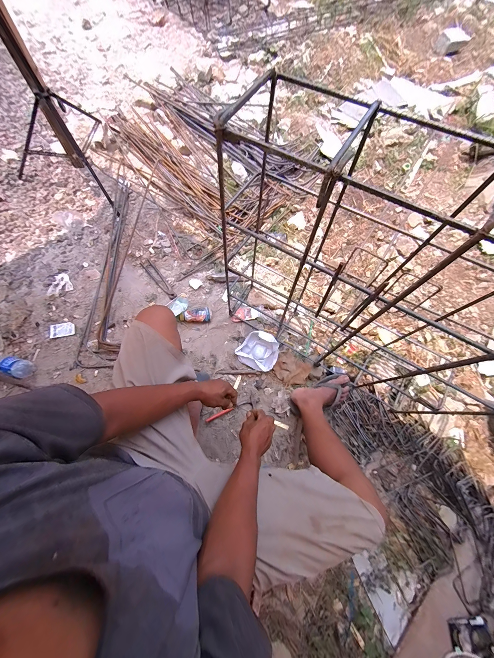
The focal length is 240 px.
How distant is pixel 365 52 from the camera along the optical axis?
163.0cm

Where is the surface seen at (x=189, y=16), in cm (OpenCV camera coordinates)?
(-43.4, -234.7, 180.5)

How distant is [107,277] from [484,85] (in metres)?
2.505

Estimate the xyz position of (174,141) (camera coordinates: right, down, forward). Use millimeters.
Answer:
(-418, -1090, 1396)

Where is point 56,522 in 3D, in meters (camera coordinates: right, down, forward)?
(-0.173, 0.175, 0.218)

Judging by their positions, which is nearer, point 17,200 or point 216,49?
point 17,200

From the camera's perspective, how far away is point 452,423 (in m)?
0.904

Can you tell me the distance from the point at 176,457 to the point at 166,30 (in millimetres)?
2754

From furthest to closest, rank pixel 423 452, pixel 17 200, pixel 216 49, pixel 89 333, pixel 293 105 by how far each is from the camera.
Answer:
pixel 216 49 > pixel 293 105 > pixel 17 200 > pixel 89 333 > pixel 423 452

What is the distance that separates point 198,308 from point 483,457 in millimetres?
1214

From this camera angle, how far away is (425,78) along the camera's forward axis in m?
1.651

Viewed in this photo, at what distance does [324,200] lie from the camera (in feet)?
1.150

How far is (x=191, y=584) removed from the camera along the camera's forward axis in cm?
30.5

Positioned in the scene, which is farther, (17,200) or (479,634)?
(17,200)

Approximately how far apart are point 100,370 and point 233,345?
1.735ft

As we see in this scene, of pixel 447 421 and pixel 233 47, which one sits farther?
pixel 233 47

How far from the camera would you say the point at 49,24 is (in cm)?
160.4

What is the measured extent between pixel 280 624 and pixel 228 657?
70.6 centimetres

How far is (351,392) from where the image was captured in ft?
3.267

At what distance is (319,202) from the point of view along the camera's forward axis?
0.357 metres

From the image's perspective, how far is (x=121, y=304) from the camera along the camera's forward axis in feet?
3.417

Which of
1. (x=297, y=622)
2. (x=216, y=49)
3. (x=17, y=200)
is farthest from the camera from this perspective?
(x=216, y=49)

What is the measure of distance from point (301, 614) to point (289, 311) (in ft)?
3.240
